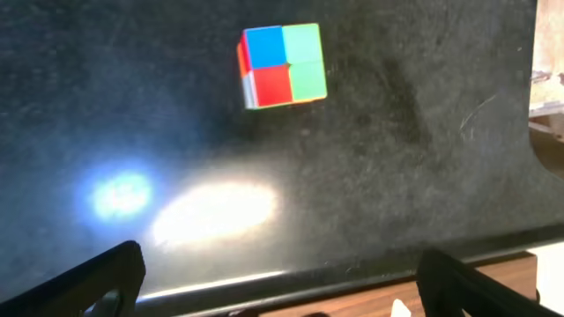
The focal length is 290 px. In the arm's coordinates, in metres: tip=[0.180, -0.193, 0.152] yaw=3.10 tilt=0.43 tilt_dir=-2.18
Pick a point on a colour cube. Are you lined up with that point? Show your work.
Colour cube: pixel (278, 49)
Going straight down, the gripper lands at: (240, 173)
Error right in the picture ~ 0.018 m
Error up in the picture ~ 0.089 m
Picture right, in the arm's axes = (cos(yaw), sin(yaw)) = (cos(3.10), sin(3.10)) = (-0.999, 0.042)
Picture up, in the arm's axes = (-sin(yaw), cos(yaw)) = (-0.042, -0.999)
Move = error right * picture right + error up * picture up = 0.018 * (-0.999, 0.042) + 0.089 * (-0.042, -0.999) = (-0.022, -0.088) m
New position = tip + move = (0.180, -0.193) + (-0.022, -0.088) = (0.158, -0.281) m
Distance to move = sqrt((-0.022)**2 + (-0.088)**2) = 0.091 m
Lined up (within 0.02 m)? 0.091 >= 0.02, so no
